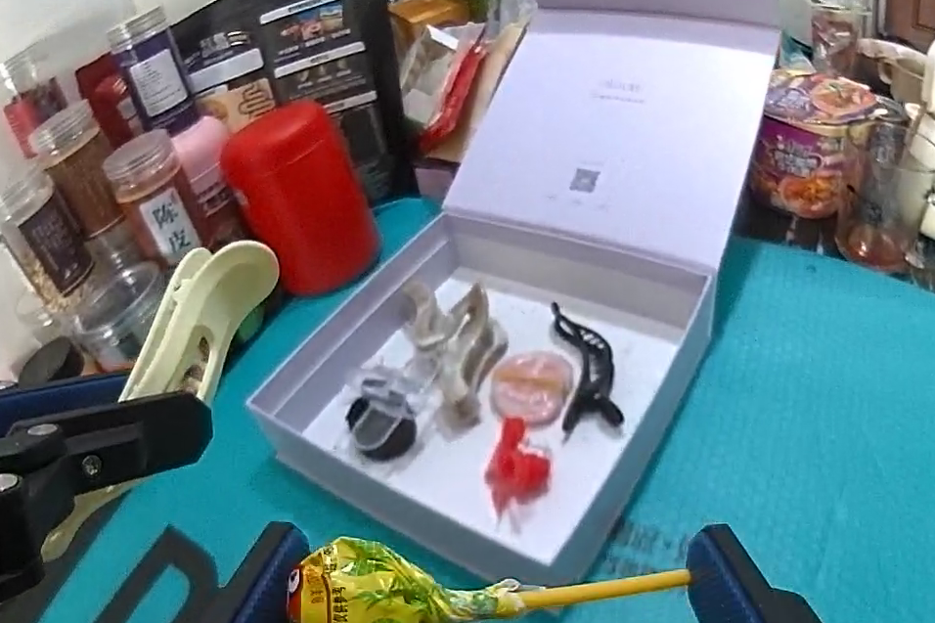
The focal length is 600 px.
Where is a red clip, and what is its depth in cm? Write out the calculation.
Position in the image: (520, 469)
Edges: (499, 438), (531, 500)
Span in pixels = sqrt((531 - 499)**2 + (500 - 438)**2) = 70 px
Actual span ~ 4.1 cm
Depth = focal length * actual span / span in pixels = 600 * 4.1 / 70 = 35.1 cm
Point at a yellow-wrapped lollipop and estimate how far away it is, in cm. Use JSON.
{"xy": [368, 611], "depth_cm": 9.2}
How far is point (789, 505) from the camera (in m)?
0.309
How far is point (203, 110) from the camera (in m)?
0.472
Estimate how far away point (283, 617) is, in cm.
9.7
